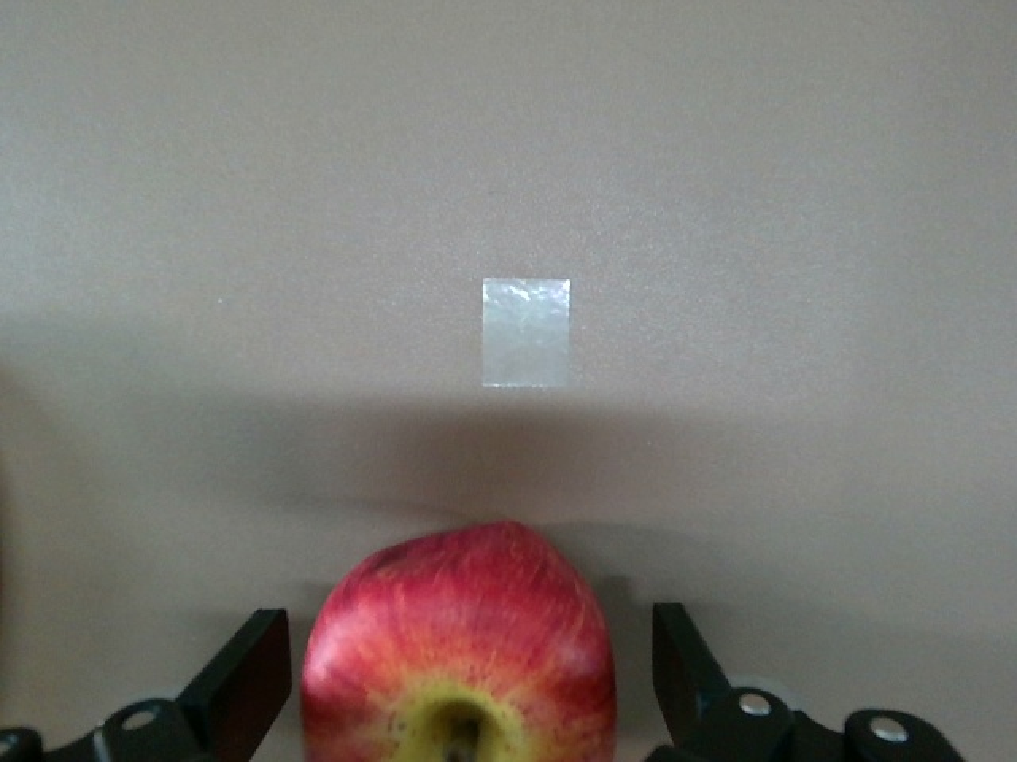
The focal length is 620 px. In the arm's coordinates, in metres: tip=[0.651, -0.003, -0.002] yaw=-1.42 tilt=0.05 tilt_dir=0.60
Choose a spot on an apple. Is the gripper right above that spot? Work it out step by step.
Apple: pixel (461, 646)
Going straight down, the gripper lands at: (474, 620)
Offset right in the image ≈ 0.001 m
Offset up in the image ≈ 0.013 m, ignoring height (the point only appears below the landing spot because of the viewpoint)
Image right, in the arm's axes = (cos(yaw), sin(yaw)) = (cos(-1.42), sin(-1.42)) = (0.150, -0.989)
Image up, in the arm's axes = (-sin(yaw), cos(yaw)) = (0.989, 0.150)
Move = offset right * image right + offset up * image up = 0.001 * (0.150, -0.989) + 0.013 * (0.989, 0.150) = (0.013, 0.001) m
New position = tip + move = (0.651, -0.003) + (0.013, 0.001) = (0.664, -0.002) m
Distance to move = sqrt(0.013^2 + 0.001^2) = 0.013 m
Lined up (within 0.02 m)? 0.013 < 0.02, so yes
